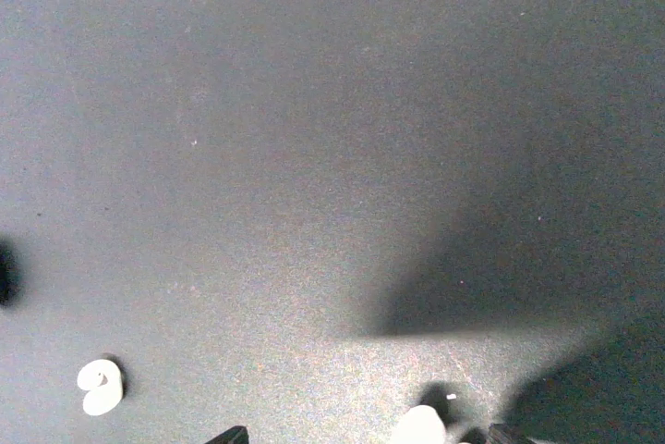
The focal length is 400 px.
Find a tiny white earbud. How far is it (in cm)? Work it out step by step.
Location: (104, 393)
Endpoints: (95, 360), (107, 411)
Span in pixels = sqrt((107 - 95)^2 + (411 - 360)^2) = 52 px
Real span: about 2.7 cm
Distance = focal length * real span / span in pixels = 400 * 2.7 / 52 = 20.8 cm
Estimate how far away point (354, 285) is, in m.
0.133
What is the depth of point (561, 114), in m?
0.099
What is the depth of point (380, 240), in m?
0.127
